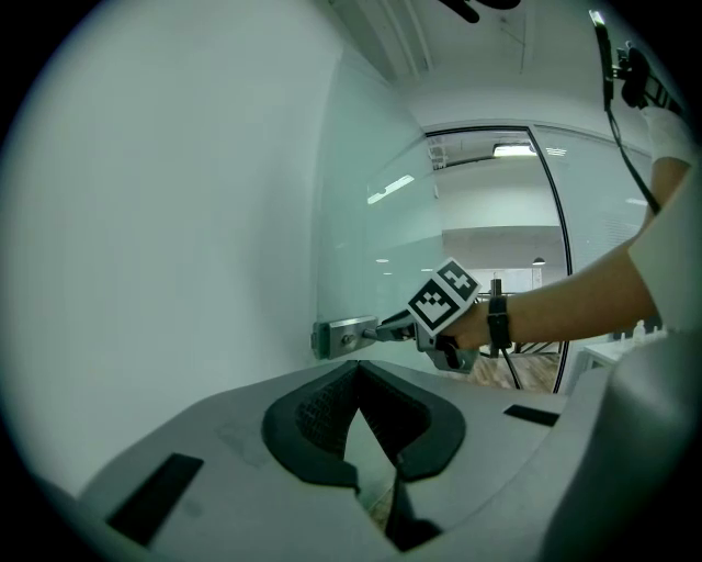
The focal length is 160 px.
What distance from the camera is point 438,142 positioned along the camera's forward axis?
75.34 inches

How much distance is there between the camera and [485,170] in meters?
2.12

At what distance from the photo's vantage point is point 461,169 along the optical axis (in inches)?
92.37

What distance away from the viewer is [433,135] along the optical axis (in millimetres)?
999
